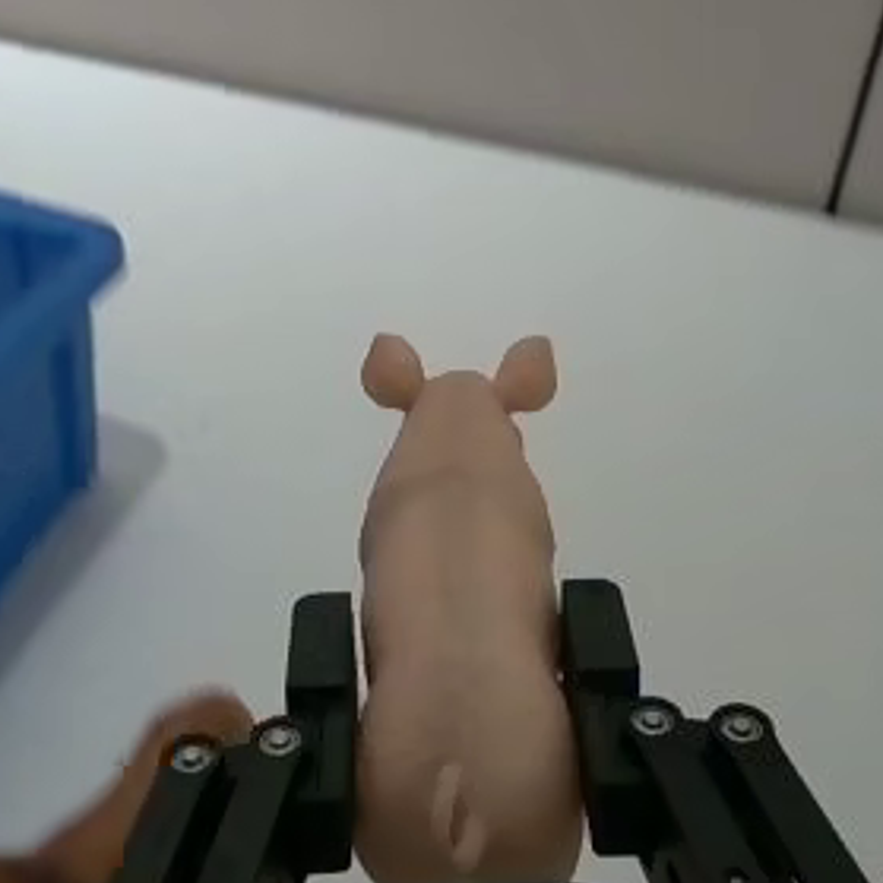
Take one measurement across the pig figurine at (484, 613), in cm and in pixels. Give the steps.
Physical size ≈ 2.5 cm
Edge pixels: (362, 613), (555, 613)
Apparent size = 555 - 362 = 193 px
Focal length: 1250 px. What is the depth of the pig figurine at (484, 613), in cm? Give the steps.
Distance from the camera = focal length * physical size / apparent size = 1250 * 2.5 / 193 = 16.2 cm
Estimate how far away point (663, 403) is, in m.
0.39
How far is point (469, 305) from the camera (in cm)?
42.9
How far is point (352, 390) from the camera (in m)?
0.39
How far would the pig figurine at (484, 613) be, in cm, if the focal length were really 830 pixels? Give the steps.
Distance from the camera = focal length * physical size / apparent size = 830 * 2.5 / 193 = 10.8 cm
